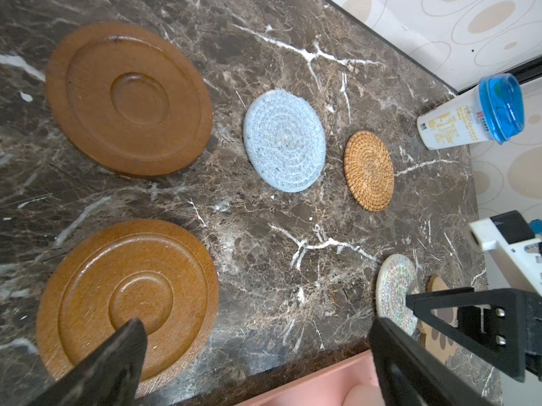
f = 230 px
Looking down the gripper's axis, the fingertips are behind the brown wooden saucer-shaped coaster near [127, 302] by 2 in.
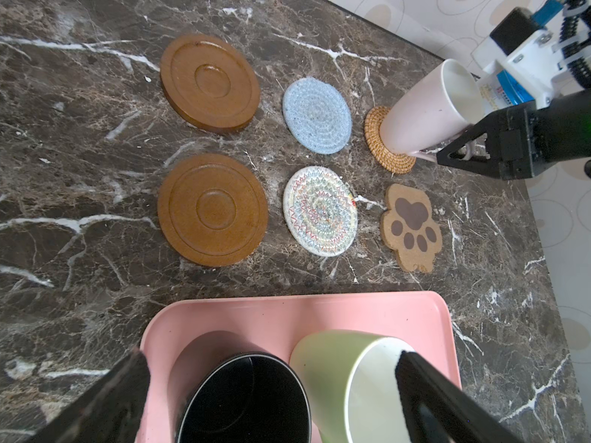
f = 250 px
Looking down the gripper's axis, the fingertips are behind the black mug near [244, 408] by 3 in.
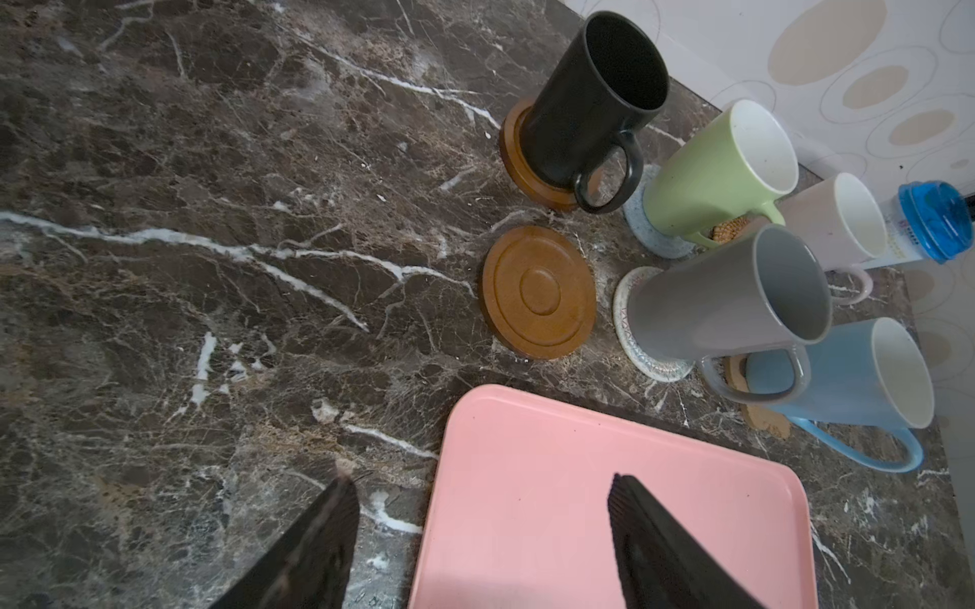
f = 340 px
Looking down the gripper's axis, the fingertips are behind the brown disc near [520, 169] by 10 in.
